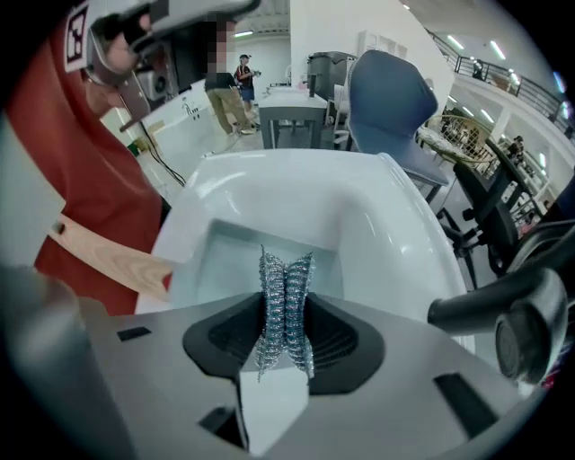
- depth from camera for the spot at pixel (267, 234)
A: 826 mm
B: 1774 mm
C: 385 mm
D: 179 mm
- D: 179 mm
- Could you estimate how far the spot at pixel (358, 182) is from the camera?
A: 101 mm
B: 404 mm
C: 50 mm
D: 202 mm
- D: 202 mm
- From the camera's viewpoint, is the spot at pixel (335, 218) closer in than the spot at pixel (365, 260)?
A: No
B: Yes
- A: No
- Which is farther from the spot the photo was taken from, the spot at pixel (304, 128) or the spot at pixel (385, 195)?
A: the spot at pixel (385, 195)
B: the spot at pixel (304, 128)
- B: the spot at pixel (304, 128)
